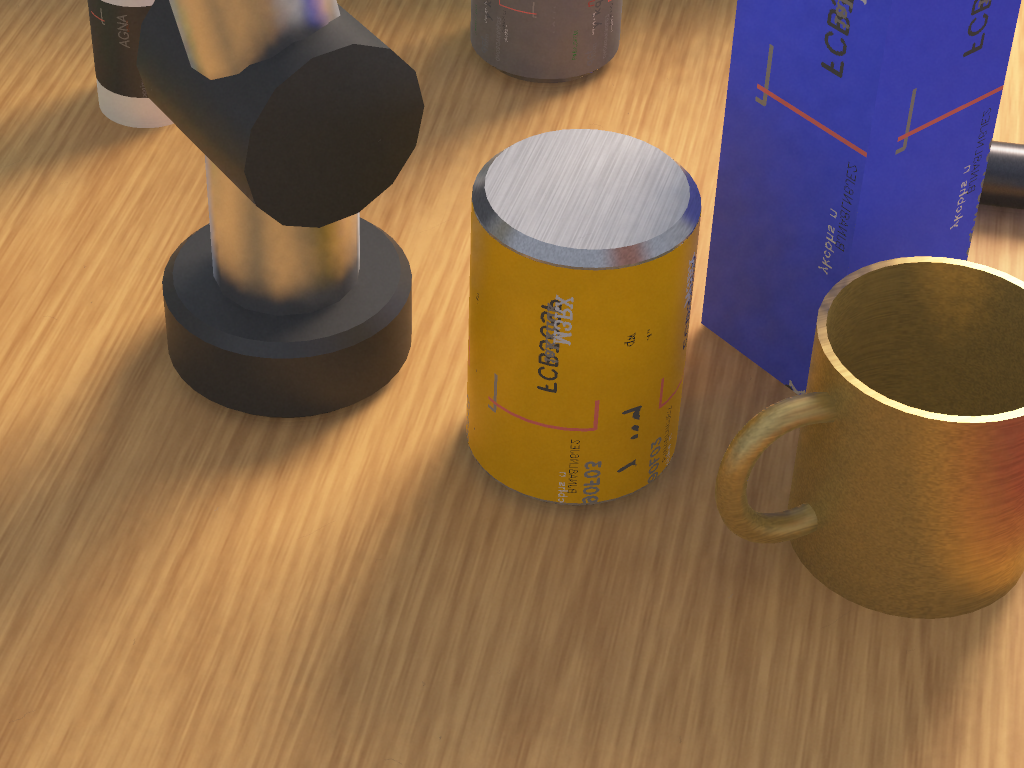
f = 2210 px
Q: Quick one: depth of the mug at (892, 465)? No need to be exact. Say it as you would aloud.
A: twenty-seven inches
Q: Find the depth of the spot at pixel (580, 41). No need to be exact. Say it as you would aloud.
A: thirty-seven inches
Q: Checking: how far is the spot at pixel (889, 557) from my camera right now? No need to be exact. Say it as you would aloud.
A: twenty-eight inches
Q: Measure how far the mug at (892, 465) and the spot at pixel (682, 365) are from each other. No need to be exact. Say it as you would aloud.
A: four inches
